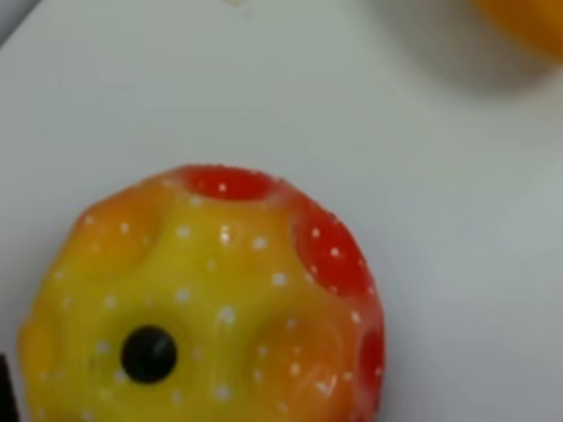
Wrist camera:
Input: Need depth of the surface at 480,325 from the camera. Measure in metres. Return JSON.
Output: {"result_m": 0.186}
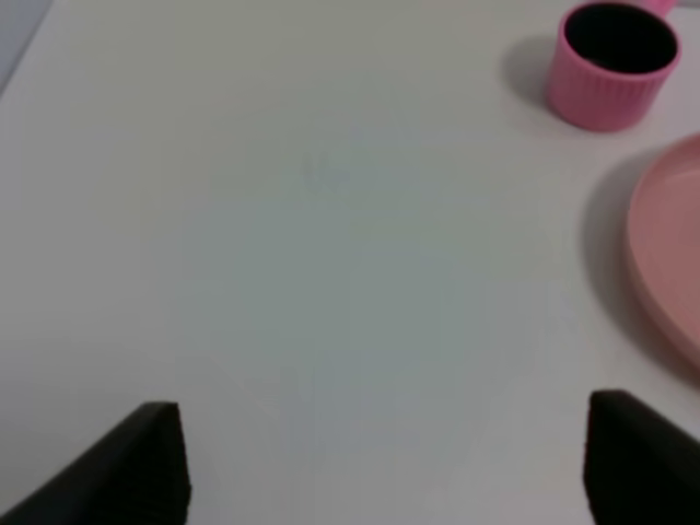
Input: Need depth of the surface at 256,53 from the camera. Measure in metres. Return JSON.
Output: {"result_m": 0.557}
